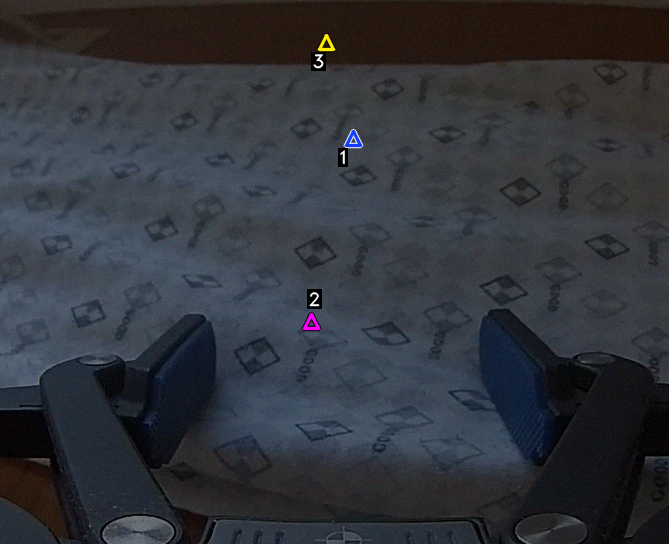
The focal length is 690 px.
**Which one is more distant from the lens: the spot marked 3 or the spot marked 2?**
the spot marked 3

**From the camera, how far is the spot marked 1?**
9.2 inches

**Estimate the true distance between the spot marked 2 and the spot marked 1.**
3.3 inches

